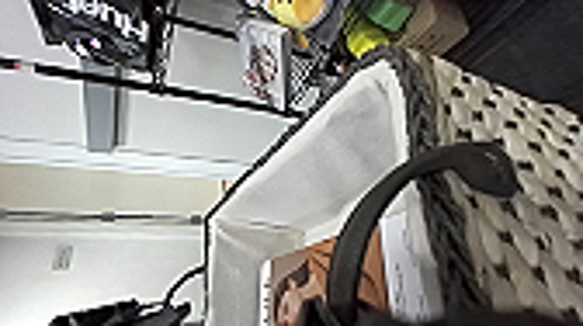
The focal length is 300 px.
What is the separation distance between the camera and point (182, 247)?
2.821 metres

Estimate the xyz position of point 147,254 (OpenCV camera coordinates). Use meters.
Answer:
(-1.207, 0.794, 2.688)

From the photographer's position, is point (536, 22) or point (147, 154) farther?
point (147, 154)

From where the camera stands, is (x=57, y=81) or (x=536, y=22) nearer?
(x=536, y=22)

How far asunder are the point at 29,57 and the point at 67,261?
77.73 inches

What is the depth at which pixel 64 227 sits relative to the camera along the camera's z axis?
247.7 centimetres

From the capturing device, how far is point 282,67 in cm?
84.0

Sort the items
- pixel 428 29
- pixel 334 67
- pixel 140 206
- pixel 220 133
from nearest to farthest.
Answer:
1. pixel 428 29
2. pixel 334 67
3. pixel 220 133
4. pixel 140 206

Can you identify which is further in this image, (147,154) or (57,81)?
(147,154)

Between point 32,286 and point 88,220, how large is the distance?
59.0cm

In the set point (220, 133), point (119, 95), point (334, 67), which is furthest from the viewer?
point (220, 133)

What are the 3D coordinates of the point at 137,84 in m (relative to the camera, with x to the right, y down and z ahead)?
(-0.390, -0.216, 0.806)

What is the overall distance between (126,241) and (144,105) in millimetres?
1738

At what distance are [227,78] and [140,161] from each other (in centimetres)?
78.2

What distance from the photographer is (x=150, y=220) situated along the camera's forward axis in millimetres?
2790

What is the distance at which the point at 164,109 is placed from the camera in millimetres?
1430

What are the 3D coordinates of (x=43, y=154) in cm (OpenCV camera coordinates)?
(-122.6, -5.9, 153.9)

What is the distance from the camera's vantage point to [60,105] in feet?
4.270

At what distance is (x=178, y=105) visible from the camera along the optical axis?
1.418 metres

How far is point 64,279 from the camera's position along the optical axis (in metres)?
2.395

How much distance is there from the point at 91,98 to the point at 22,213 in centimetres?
184.5

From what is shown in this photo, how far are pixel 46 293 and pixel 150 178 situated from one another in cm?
117.1

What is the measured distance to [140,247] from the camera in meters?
2.681
